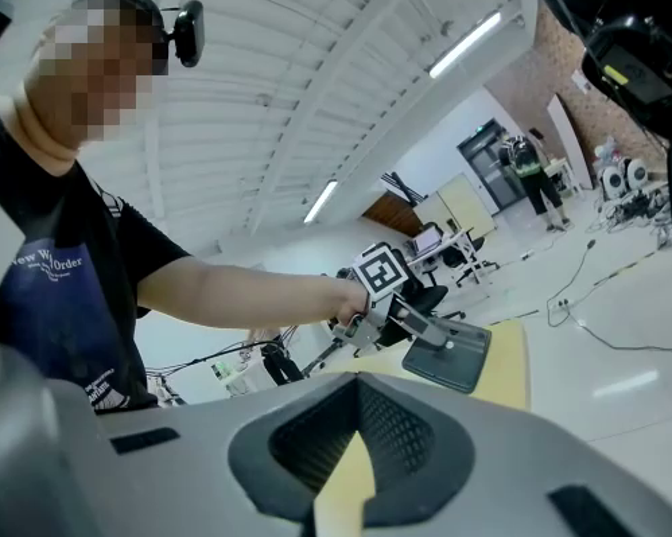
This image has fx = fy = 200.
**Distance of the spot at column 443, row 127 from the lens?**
It's roughly 20.4 ft from the lens.

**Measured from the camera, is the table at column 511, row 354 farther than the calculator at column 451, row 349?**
Nope

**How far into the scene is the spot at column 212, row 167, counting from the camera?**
That's 6.9 ft.

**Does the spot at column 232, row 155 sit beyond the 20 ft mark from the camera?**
Nope

